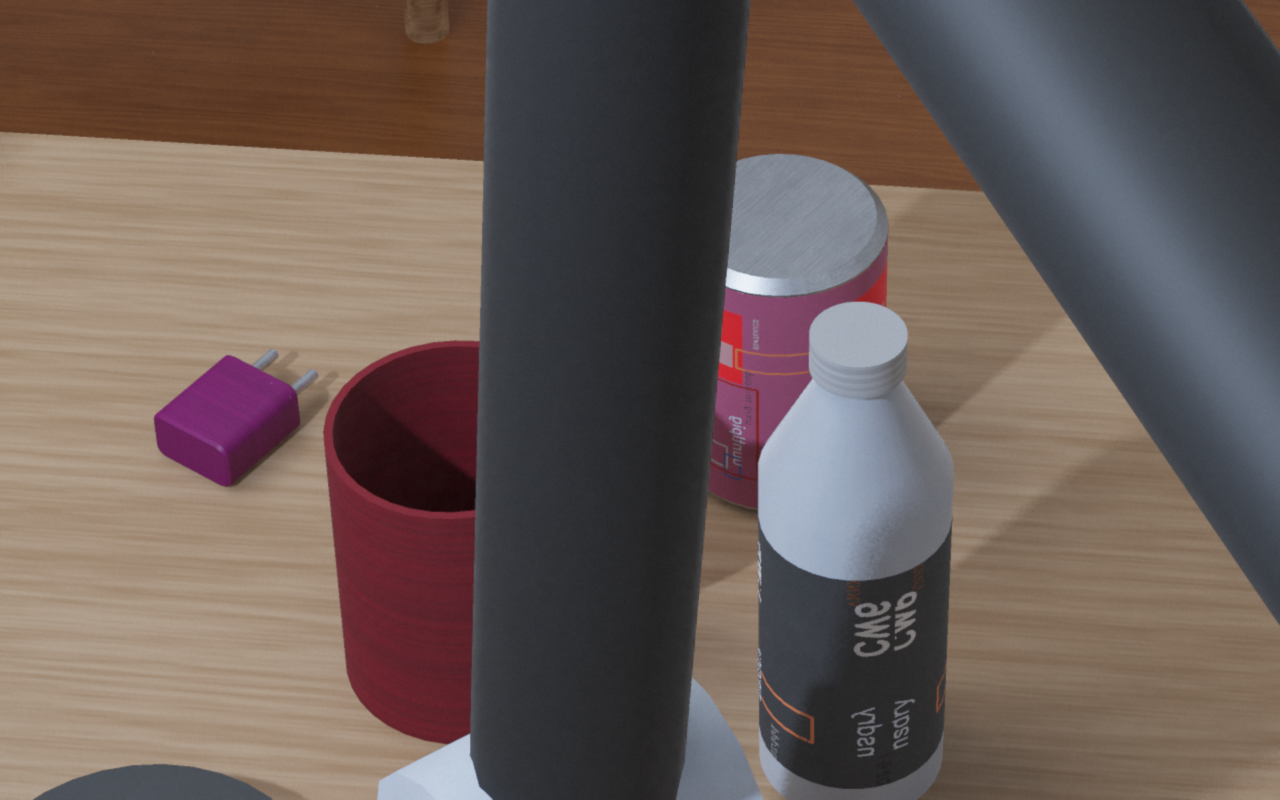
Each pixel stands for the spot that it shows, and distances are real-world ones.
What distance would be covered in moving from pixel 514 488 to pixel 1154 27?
0.346 metres

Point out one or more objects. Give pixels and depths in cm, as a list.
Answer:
- plug [230,418]: 151.4 cm

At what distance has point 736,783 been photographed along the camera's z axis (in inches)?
47.98

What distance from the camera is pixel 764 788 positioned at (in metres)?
1.407

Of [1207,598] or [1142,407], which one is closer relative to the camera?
[1142,407]

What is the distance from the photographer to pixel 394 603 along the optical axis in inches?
54.53

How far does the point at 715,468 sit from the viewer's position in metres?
1.494

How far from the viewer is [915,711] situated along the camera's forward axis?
137.1cm

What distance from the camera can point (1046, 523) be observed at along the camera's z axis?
1.496m

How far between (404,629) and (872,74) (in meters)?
1.329

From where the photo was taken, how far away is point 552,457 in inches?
42.19

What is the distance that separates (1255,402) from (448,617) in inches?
25.67

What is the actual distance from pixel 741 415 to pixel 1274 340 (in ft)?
2.351

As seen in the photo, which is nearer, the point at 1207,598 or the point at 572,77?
the point at 572,77

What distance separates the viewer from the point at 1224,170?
2.521 feet

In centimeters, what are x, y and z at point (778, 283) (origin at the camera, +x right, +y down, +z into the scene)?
(4.7, -3.9, 142.8)

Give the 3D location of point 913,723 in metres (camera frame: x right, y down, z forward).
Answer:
(0.089, 0.105, 1.374)
